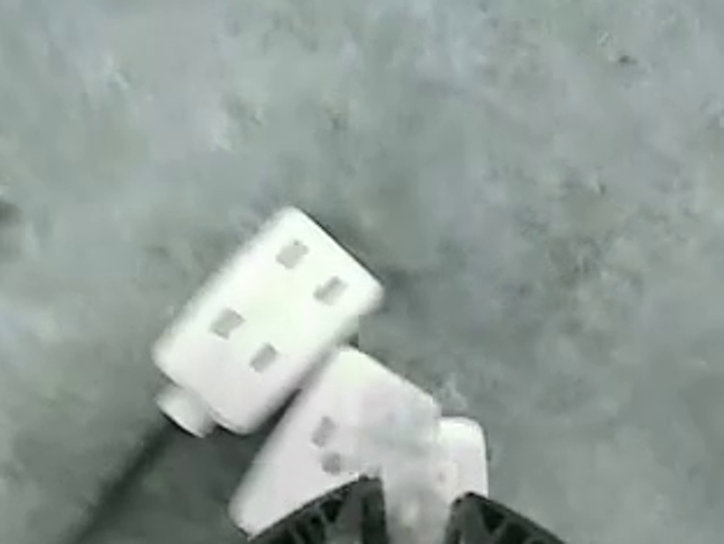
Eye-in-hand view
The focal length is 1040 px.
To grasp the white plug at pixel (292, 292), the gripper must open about 3.1 cm.
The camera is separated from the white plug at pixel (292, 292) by 24.4 cm.
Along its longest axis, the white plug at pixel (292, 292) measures 5.7 cm.
